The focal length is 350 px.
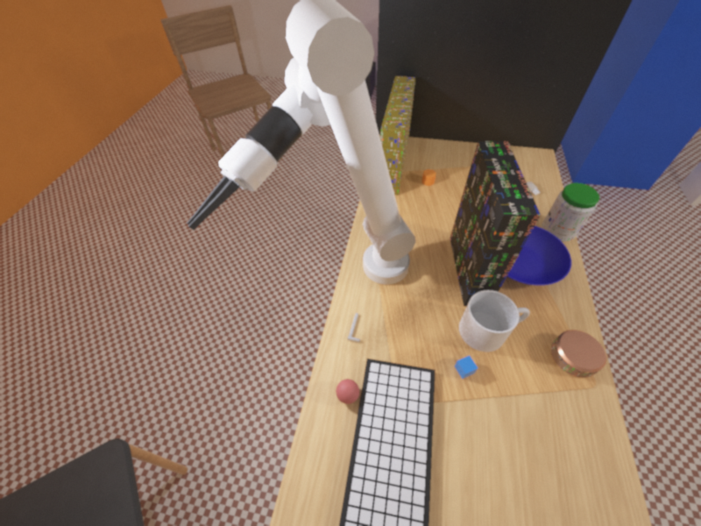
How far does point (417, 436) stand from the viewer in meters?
0.583

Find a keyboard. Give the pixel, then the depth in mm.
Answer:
(391, 448), 573 mm

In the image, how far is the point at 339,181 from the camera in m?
2.370

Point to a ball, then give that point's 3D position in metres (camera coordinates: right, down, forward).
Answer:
(347, 391), at (-0.005, 0.224, 0.607)

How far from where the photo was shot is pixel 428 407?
61.1cm

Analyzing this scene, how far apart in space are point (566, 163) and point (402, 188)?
6.658ft

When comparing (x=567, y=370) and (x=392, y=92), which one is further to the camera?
(x=392, y=92)

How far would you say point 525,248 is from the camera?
0.841 m

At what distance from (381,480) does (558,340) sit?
41.4 cm

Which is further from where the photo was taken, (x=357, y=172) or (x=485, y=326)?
(x=485, y=326)

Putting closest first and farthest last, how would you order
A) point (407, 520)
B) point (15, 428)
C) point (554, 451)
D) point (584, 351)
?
point (407, 520) < point (554, 451) < point (584, 351) < point (15, 428)

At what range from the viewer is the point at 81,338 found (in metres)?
1.688

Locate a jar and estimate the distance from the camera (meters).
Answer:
(570, 210), 0.784 meters

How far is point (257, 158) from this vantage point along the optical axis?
501 mm

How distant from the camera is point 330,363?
2.239ft

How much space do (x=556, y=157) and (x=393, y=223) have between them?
7.781ft

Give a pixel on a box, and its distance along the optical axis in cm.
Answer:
(397, 128), 82.9 cm

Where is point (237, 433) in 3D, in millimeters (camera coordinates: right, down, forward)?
(-459, 689, 1406)

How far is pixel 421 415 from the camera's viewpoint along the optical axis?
0.600m

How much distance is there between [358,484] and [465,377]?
0.875 feet

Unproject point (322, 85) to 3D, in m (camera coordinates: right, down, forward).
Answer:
(-0.032, -0.208, 0.407)
